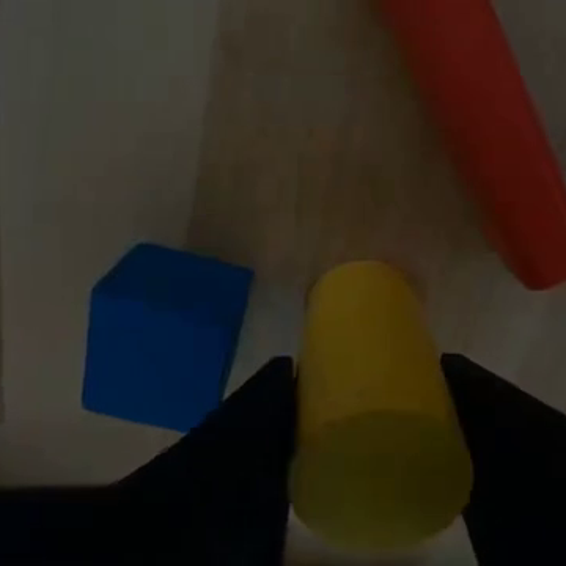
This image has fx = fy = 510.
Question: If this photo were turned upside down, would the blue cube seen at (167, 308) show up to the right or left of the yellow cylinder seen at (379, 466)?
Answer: Right.

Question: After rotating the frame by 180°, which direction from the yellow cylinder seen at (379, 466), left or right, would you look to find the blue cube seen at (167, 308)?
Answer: Right.

